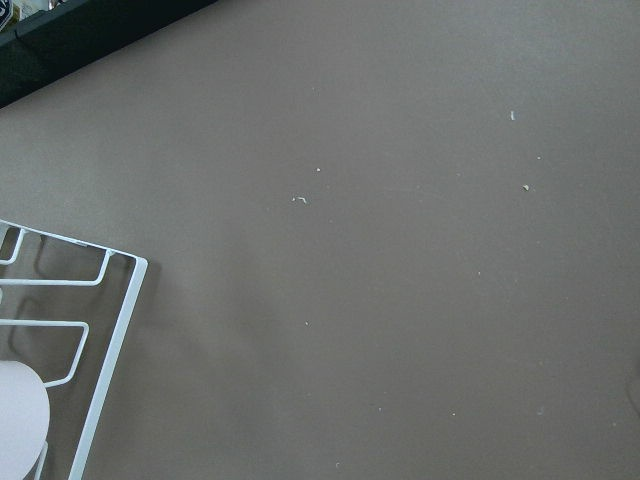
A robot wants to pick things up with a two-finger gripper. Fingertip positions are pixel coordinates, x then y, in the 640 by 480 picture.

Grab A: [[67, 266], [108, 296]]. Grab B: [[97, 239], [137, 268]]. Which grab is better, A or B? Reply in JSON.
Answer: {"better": "A", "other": "blocked"}

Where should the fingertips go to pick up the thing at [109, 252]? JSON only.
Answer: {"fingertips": [[72, 266], [104, 296]]}

